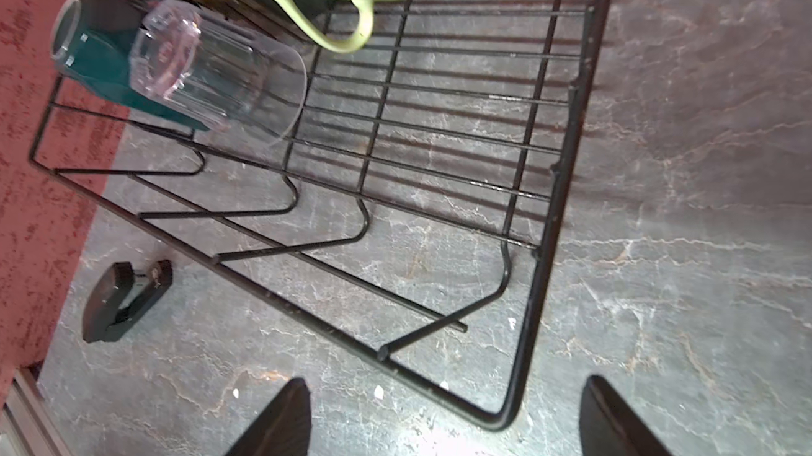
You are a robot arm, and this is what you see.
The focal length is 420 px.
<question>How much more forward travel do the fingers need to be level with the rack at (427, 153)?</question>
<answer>0.206 meters more.</answer>
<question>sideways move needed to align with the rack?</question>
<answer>Probably 0.010 meters to the left.</answer>
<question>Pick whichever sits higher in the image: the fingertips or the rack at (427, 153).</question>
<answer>The rack at (427, 153) is higher in the image.</answer>
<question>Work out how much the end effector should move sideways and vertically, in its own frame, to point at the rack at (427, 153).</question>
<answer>It's 0.010 meters to the left and 0.036 meters down in the gripper's frame.</answer>
